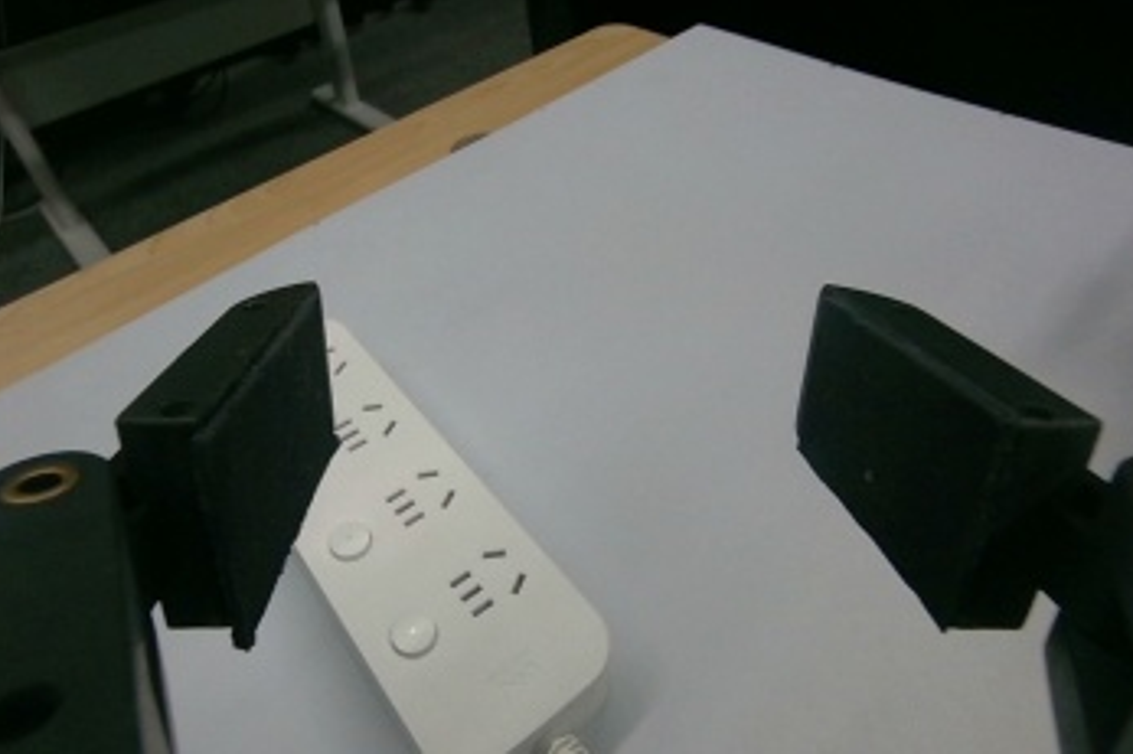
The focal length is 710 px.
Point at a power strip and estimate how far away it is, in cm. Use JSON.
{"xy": [475, 631], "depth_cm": 22.4}
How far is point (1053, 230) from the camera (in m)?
0.397
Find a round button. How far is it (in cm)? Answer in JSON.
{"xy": [413, 631], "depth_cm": 22.3}
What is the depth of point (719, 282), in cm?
38.0
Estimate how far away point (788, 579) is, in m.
0.263
